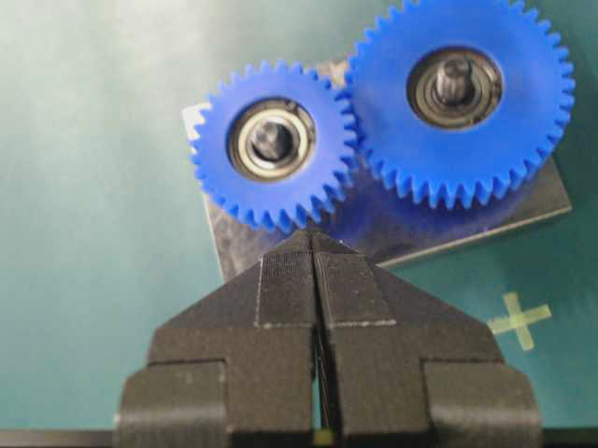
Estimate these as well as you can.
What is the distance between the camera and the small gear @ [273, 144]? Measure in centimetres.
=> 21.3
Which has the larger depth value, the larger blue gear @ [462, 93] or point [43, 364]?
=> point [43, 364]
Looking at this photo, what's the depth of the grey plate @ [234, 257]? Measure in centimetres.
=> 26.2
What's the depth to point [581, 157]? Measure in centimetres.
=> 26.1
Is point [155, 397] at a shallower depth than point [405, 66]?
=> yes
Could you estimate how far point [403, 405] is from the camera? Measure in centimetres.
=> 8.0
